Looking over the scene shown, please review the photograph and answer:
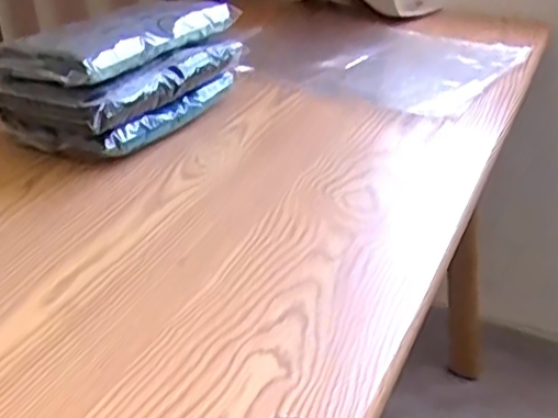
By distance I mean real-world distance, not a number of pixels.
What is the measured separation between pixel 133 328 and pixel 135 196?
0.201 m

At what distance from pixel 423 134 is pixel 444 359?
79.1 centimetres

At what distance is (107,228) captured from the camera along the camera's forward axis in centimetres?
64.9

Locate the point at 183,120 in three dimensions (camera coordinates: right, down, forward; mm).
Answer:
(-114, -107, 827)

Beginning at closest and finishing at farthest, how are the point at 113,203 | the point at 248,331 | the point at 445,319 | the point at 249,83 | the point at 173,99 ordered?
the point at 248,331, the point at 113,203, the point at 173,99, the point at 249,83, the point at 445,319

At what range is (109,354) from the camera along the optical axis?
51.1cm

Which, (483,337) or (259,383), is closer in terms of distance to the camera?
(259,383)

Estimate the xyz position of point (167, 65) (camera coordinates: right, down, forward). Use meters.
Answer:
(-0.127, -0.164, 0.784)

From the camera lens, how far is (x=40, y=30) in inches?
59.07

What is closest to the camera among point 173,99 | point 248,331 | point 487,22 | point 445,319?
point 248,331

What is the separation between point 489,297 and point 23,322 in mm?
1206

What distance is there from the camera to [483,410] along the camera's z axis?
154.0 cm

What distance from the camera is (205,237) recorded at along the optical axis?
0.619m

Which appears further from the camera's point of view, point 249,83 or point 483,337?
point 483,337

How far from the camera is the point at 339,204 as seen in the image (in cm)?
67.1

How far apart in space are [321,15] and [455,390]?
836 mm

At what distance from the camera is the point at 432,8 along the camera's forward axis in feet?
4.194

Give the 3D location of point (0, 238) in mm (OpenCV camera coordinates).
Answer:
(-256, 27, 631)

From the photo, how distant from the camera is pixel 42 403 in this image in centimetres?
47.3

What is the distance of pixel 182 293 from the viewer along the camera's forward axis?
0.558 metres

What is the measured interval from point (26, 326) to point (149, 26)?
38.2 cm

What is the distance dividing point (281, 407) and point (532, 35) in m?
0.836
